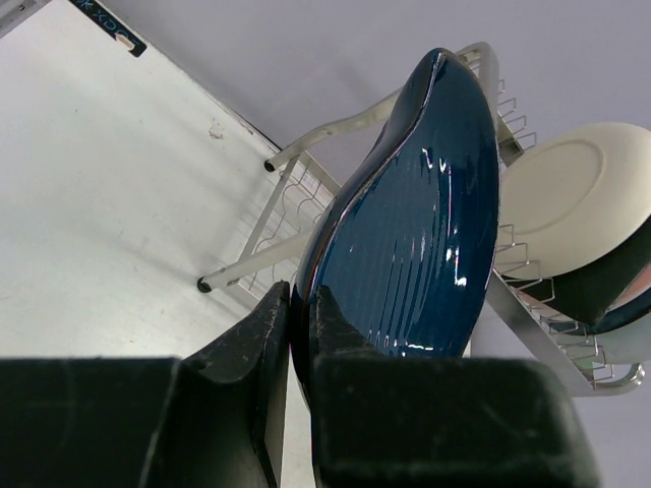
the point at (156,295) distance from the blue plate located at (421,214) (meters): 0.43
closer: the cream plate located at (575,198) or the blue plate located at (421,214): blue plate
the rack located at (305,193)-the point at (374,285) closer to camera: point at (374,285)
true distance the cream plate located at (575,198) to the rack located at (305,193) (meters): 0.48
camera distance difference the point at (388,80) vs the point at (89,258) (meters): 0.14
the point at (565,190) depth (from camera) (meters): 0.39
